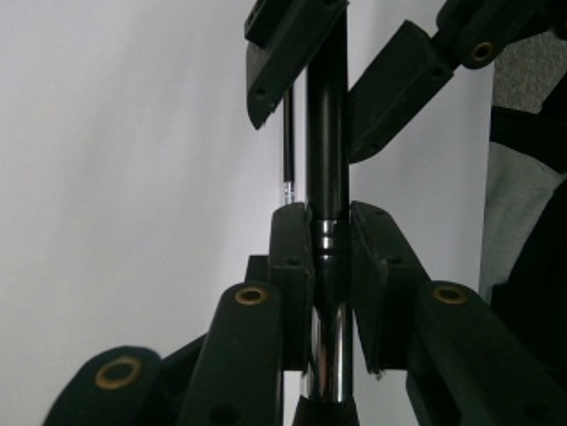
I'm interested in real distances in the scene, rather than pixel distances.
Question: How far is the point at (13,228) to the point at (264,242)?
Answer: approx. 13.2cm

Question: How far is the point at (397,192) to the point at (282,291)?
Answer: approx. 15.3cm

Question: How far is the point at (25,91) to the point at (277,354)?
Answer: approx. 24.3cm

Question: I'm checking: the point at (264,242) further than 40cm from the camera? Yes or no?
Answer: no

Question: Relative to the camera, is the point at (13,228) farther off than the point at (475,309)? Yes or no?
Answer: yes

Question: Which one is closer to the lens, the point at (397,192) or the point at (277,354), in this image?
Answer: the point at (277,354)

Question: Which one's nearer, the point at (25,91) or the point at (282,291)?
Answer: the point at (282,291)

